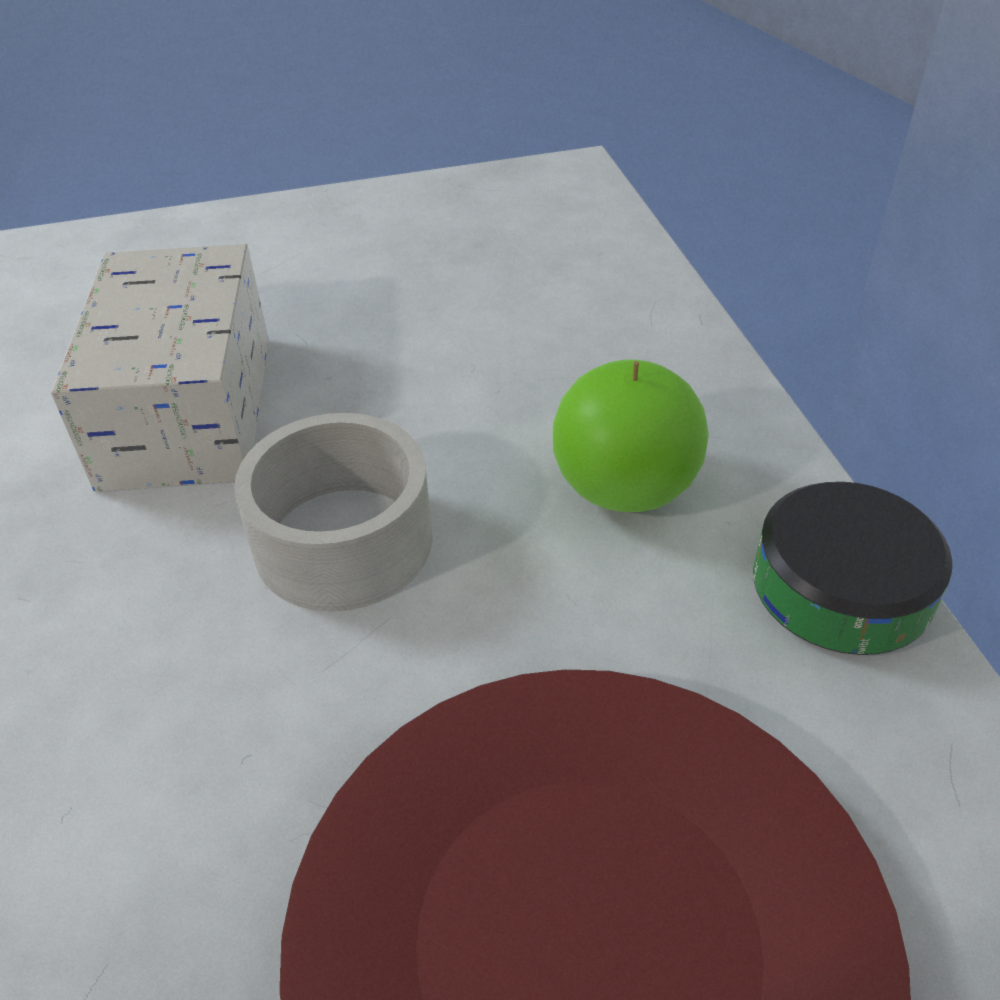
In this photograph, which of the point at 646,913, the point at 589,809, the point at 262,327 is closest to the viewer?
the point at 646,913

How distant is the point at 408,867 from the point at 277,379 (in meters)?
0.329

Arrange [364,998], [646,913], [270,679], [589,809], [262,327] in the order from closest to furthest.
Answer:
[364,998], [646,913], [589,809], [270,679], [262,327]

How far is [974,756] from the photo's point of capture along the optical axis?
0.416m

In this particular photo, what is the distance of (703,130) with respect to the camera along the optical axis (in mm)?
2854

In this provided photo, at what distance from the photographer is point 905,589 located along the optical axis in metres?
0.436

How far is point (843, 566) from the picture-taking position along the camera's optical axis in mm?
446

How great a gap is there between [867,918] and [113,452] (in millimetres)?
412

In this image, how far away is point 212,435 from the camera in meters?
0.519

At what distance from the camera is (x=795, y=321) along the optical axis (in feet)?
7.150

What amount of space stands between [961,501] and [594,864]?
2.272 ft

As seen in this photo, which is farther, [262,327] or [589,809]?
[262,327]

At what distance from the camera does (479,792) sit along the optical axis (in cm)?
40.2

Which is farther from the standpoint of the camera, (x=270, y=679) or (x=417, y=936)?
(x=270, y=679)

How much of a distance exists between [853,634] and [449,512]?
8.21 inches

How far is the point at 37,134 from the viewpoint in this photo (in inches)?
115.37

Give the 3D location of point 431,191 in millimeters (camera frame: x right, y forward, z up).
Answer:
(-53, 773, 240)

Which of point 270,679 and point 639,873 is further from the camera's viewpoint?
point 270,679

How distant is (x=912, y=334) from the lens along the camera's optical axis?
95.6 cm

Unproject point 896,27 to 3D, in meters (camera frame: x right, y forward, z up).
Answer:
(1.156, 2.897, 1.378)

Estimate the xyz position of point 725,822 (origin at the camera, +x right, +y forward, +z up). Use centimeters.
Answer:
(8.9, 39.0, -12.7)

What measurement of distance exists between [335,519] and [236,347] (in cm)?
10.9

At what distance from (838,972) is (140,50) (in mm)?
3723
